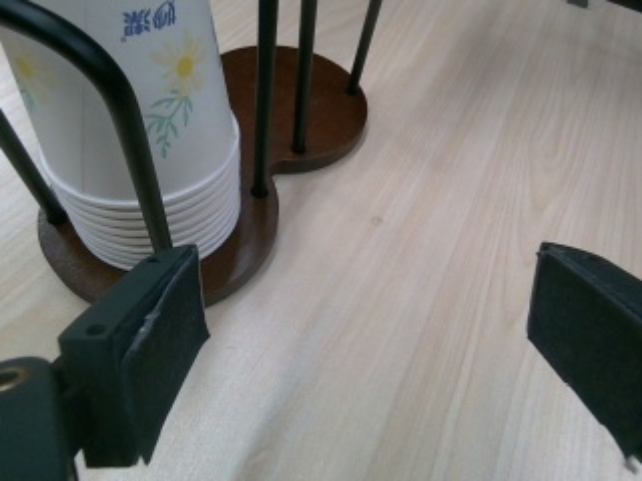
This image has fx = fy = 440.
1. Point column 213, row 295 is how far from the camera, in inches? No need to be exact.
7
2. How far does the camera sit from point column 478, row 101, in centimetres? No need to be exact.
30
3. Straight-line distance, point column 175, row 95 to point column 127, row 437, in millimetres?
94
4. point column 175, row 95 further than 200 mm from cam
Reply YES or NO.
NO.
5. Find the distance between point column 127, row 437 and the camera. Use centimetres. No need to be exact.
7
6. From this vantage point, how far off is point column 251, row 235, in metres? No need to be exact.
0.20
